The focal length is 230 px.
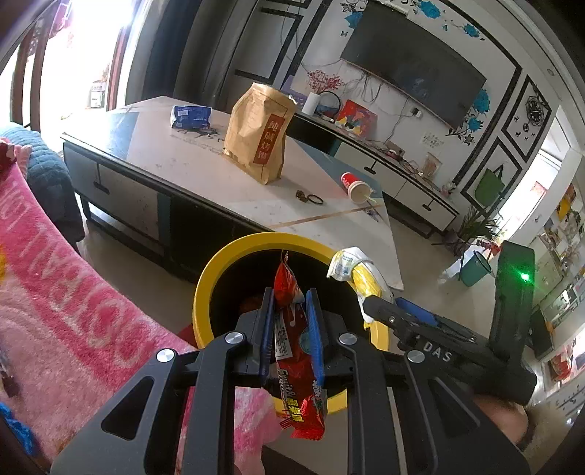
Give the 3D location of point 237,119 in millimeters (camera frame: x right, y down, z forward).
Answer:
(-150, -339, 553)

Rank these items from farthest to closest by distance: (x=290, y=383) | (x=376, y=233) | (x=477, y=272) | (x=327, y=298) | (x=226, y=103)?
(x=226, y=103)
(x=477, y=272)
(x=376, y=233)
(x=327, y=298)
(x=290, y=383)

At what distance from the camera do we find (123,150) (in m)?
0.493

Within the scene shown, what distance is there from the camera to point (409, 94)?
145.6 cm

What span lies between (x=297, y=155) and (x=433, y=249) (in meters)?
1.803

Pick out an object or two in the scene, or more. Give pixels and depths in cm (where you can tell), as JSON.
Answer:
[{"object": "yellow-rimmed bin", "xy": [208, 278], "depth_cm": 25.8}, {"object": "red snack wrapper", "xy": [295, 351], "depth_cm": 10.9}, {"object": "red paper cup", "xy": [354, 186], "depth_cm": 71.9}, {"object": "brown paper bag", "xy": [258, 133], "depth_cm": 52.3}, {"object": "blue packet", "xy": [191, 116], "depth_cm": 70.2}, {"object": "pink blanket", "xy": [73, 285]}]

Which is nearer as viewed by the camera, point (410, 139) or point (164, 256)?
point (164, 256)

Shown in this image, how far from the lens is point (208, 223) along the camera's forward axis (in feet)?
1.676

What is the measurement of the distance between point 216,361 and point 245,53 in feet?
7.875

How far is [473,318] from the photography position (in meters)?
1.427

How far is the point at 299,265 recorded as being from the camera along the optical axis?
1.240ft

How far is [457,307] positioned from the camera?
1440mm

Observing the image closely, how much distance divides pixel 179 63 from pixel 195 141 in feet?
4.556

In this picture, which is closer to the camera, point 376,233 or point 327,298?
point 327,298

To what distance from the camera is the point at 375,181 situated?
1.045 m

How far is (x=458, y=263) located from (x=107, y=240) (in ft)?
9.620

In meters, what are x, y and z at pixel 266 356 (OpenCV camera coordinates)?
(-0.009, 0.044, 0.077)

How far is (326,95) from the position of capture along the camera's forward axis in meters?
1.688
